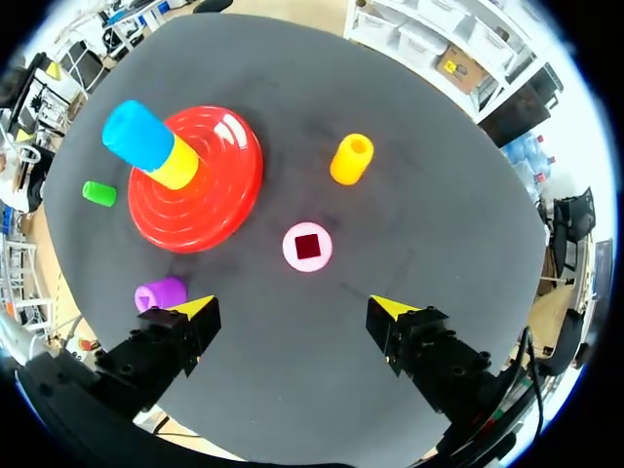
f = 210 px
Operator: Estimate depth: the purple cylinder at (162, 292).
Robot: Around 15.5 cm.
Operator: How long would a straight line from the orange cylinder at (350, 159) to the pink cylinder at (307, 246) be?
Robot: Approximately 7.9 cm.
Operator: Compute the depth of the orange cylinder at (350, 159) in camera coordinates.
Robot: I'd estimate 16.0 cm.
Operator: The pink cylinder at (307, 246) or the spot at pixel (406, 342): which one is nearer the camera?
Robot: The spot at pixel (406, 342), it seems.
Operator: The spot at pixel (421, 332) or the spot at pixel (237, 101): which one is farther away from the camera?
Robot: The spot at pixel (237, 101) is farther.
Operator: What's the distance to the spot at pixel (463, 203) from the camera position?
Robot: Roughly 20.4 cm from the viewpoint.
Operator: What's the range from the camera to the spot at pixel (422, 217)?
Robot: Somewhere near 20.2 cm.
